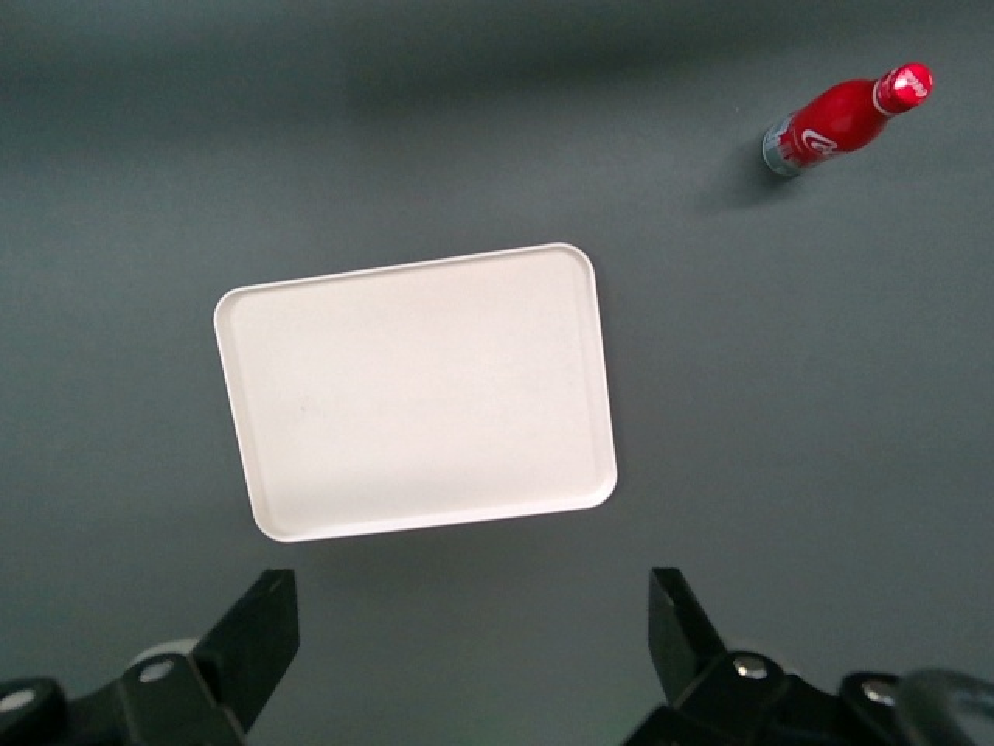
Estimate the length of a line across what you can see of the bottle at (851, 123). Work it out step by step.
True span ≈ 5.1 cm
Edge pixels: (828, 89), (865, 144)
Span in the image = √((865 − 828)² + (144 − 89)²) = 66 px
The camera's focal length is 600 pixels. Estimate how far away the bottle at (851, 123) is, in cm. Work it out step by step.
Distance = focal length × true span ÷ span in the image = 600 × 5.1 ÷ 66 = 46.4 cm
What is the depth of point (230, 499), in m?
0.625
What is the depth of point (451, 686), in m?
0.650
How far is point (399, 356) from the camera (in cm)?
59.8
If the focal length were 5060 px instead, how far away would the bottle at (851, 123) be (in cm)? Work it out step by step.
Distance = focal length × true span ÷ span in the image = 5060 × 5.1 ÷ 66 = 391.0 cm
